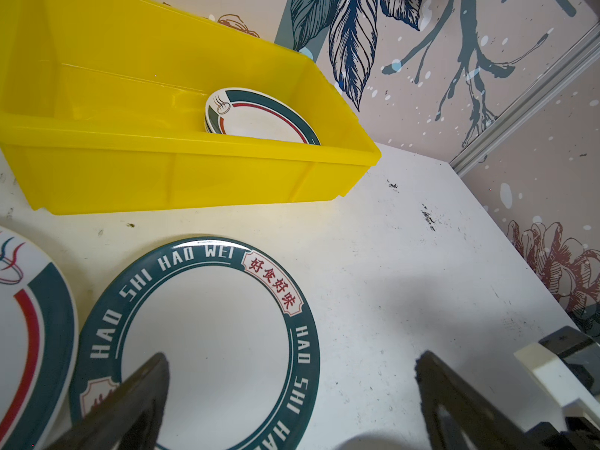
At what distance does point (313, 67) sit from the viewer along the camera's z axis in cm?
42.4

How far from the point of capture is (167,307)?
0.205m

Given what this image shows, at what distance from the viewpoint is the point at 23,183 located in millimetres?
171

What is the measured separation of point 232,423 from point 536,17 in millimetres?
794

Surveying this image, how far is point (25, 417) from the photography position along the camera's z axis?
0.135m

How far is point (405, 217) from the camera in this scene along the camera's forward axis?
47.5 cm

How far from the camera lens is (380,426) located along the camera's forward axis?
9.45 inches

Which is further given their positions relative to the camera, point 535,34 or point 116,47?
point 535,34

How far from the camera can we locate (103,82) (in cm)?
31.4

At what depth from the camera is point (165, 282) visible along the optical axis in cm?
21.3

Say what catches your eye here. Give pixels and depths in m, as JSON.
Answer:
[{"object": "lettered plate", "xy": [206, 331], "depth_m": 0.212}, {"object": "striped plate", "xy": [264, 121], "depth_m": 0.399}]

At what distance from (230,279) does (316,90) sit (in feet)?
1.080

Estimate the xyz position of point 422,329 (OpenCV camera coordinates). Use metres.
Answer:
(0.157, 0.125, 0.333)

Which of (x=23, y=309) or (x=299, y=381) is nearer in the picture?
(x=23, y=309)

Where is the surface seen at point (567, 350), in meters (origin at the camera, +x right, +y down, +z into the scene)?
(0.189, 0.083, 0.188)

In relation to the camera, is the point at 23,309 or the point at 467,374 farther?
the point at 467,374

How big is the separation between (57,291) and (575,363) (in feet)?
1.177

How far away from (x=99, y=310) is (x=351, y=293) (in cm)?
24.7
